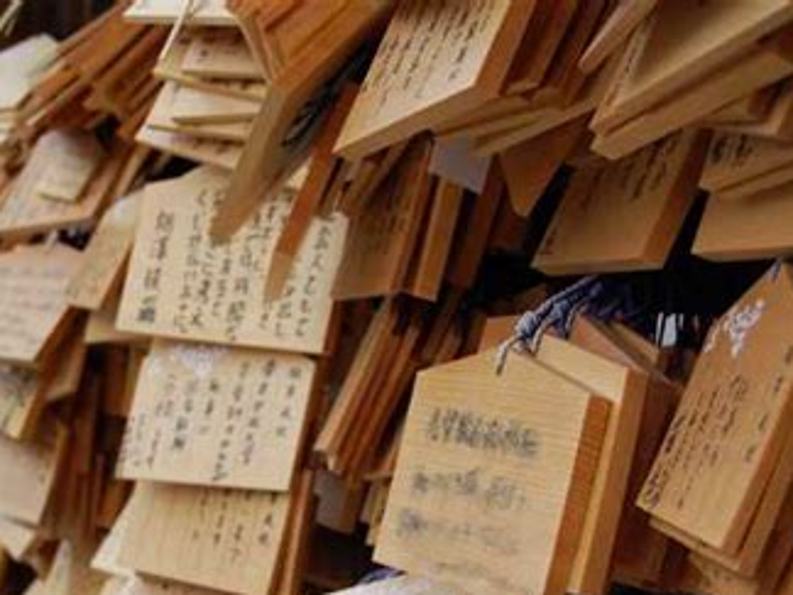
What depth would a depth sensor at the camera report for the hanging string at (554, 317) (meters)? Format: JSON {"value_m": 1.074}
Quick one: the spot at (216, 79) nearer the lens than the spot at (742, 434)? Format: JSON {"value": false}
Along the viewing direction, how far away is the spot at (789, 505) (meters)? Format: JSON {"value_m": 0.938}
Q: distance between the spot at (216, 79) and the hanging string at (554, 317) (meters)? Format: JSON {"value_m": 0.254}
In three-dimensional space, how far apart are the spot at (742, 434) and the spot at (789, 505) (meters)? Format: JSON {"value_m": 0.032}
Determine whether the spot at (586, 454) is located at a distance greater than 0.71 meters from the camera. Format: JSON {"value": true}
